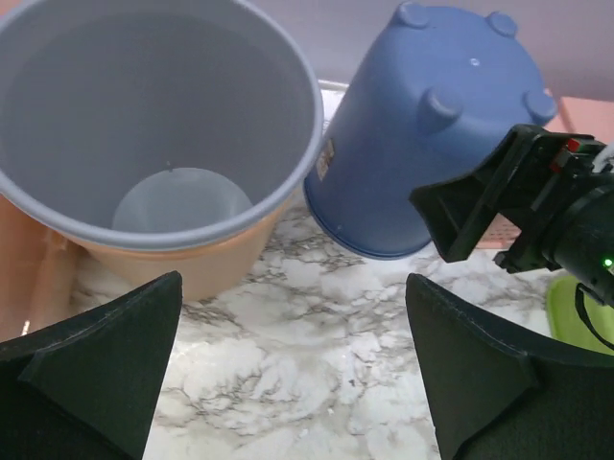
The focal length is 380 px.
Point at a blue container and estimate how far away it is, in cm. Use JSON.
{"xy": [444, 81], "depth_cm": 35.3}
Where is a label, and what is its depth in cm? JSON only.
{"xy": [327, 153], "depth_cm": 50.4}
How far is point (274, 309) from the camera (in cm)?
51.0
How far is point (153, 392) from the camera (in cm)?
12.3
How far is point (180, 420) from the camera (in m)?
0.436
